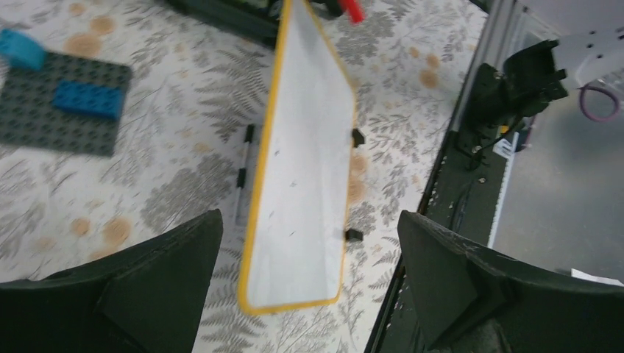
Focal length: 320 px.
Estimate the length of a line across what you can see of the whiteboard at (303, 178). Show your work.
True size ≈ 29.7 cm
Endpoints: (287, 309), (322, 30)
Size in pixels = sqrt((322 - 287)^2 + (309 - 30)^2) = 281 px
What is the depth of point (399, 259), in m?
0.46
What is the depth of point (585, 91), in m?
0.66
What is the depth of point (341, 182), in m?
0.41
